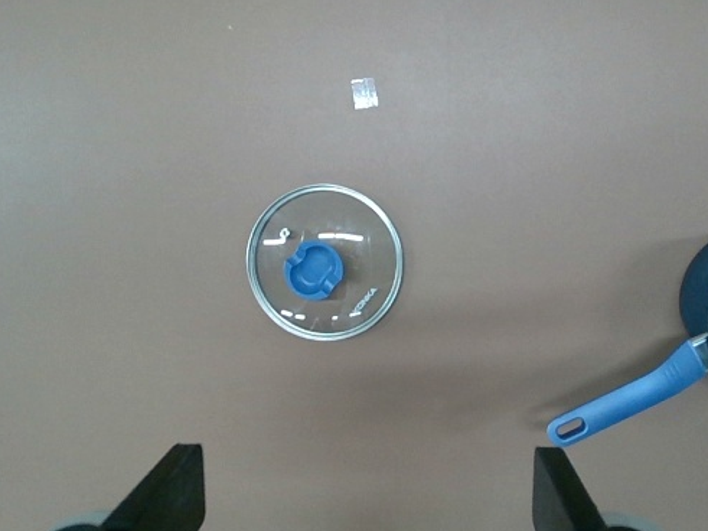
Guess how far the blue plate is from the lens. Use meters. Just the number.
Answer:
no blue plate visible
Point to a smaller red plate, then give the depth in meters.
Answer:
no smaller red plate visible
I need the approach-axis distance from the fingertips to the lid. Use meters. Just the number.
Answer:
0.448
